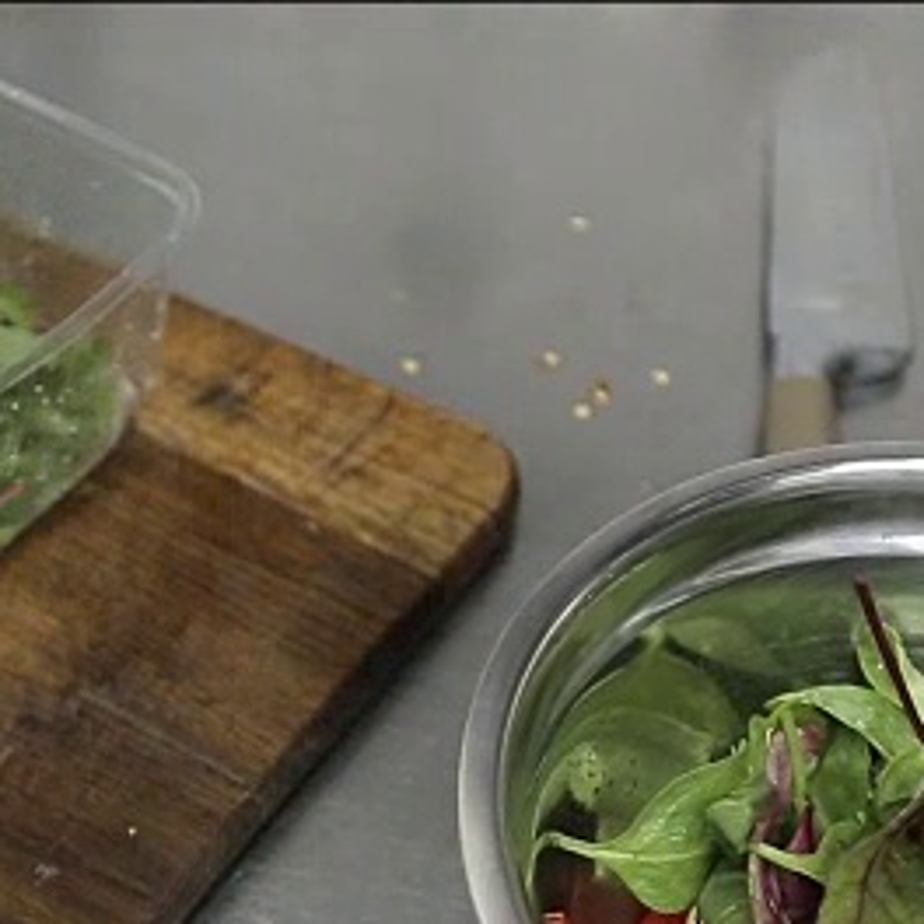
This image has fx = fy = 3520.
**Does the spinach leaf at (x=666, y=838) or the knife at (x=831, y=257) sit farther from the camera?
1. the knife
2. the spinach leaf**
1.

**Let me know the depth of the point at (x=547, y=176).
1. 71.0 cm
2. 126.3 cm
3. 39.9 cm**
2.

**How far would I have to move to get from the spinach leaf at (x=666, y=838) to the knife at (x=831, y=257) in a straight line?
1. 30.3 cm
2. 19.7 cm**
1.

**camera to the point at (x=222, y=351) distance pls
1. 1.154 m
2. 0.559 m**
1.

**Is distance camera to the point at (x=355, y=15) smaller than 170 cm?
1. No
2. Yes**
2.

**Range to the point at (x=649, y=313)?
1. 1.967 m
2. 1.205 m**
2.

